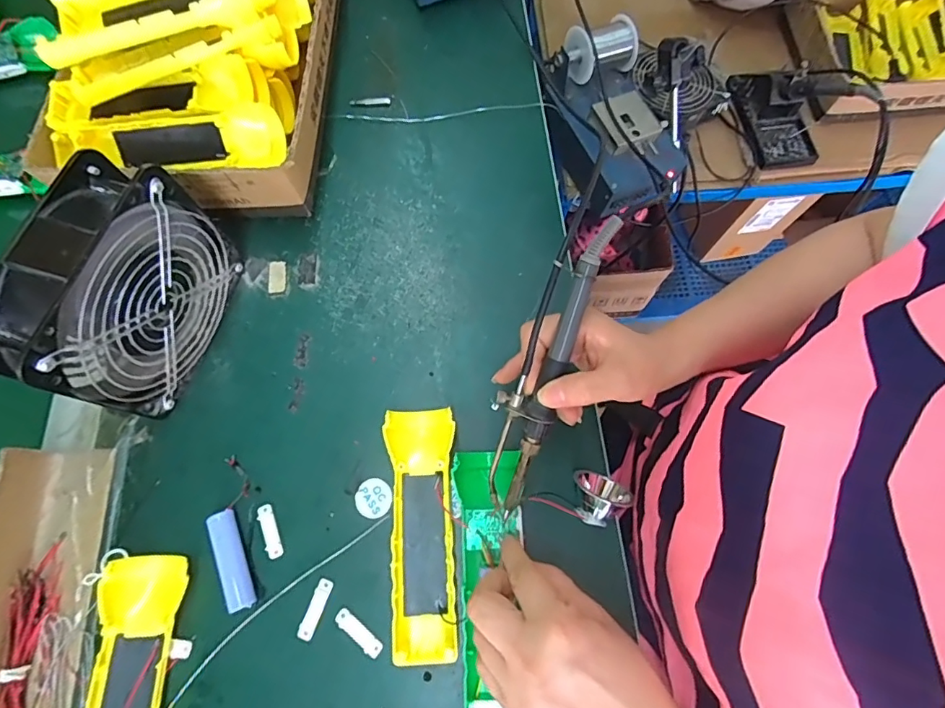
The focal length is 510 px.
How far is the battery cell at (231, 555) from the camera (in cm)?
36.0
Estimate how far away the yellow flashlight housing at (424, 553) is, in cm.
36.5
